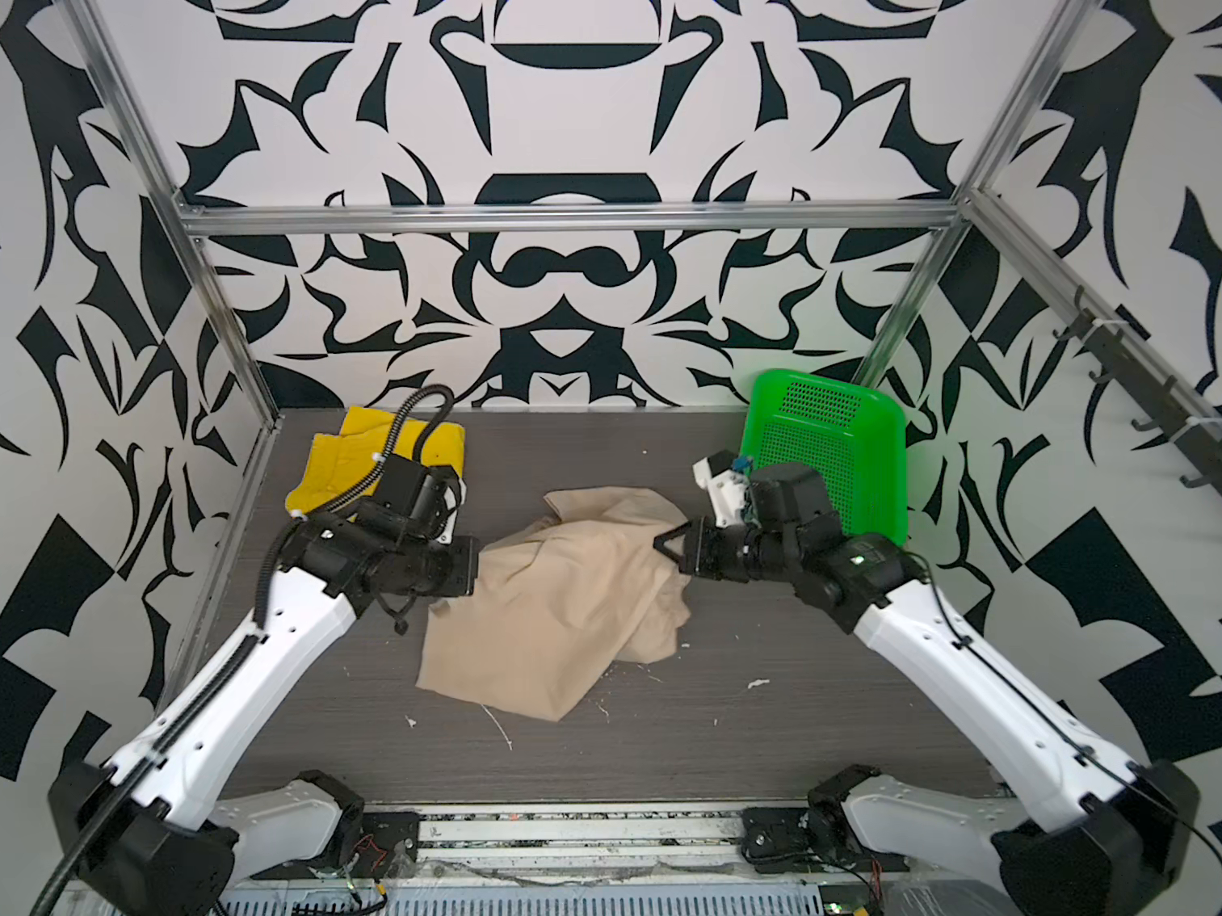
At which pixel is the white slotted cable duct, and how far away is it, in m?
(611, 901), 0.721 m
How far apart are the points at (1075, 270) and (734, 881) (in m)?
0.866
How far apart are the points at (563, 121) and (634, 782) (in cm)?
91.5
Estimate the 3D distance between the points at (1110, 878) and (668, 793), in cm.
48.9
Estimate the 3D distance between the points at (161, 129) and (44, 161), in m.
0.200
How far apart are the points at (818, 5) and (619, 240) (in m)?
0.384
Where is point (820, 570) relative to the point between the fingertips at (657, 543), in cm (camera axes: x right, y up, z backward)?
10.1, 0.1, 22.1
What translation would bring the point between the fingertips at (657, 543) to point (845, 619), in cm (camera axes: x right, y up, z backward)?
11.9, -4.0, 23.0
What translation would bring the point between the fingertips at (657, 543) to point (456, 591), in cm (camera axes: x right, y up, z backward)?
-23.7, -3.9, 11.0
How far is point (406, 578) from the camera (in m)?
0.593
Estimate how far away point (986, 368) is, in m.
0.917
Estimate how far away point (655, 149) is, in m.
0.901
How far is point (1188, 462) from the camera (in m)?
0.604
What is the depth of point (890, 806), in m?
0.595
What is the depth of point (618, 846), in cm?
76.2
